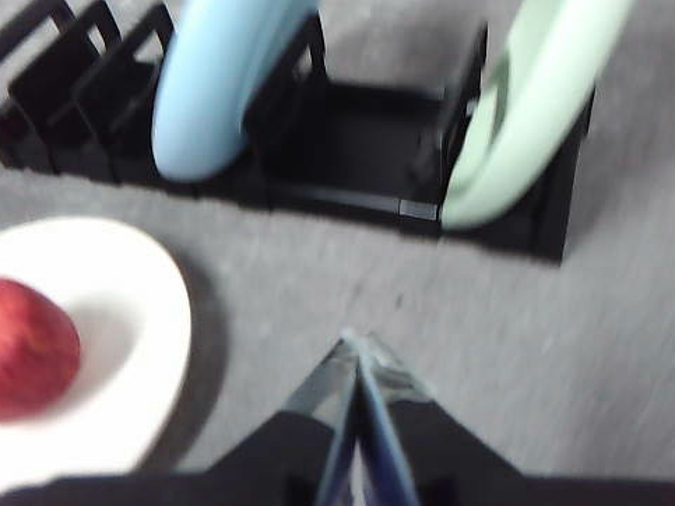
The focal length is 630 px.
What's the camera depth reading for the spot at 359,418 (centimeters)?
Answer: 11.3
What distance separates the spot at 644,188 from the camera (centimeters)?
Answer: 35.9
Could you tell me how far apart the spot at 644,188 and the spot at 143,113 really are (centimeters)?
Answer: 33.4
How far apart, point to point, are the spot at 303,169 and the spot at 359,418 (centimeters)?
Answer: 31.0
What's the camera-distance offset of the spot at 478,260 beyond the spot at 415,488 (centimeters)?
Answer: 27.6
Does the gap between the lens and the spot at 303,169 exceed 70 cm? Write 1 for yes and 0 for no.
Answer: 0
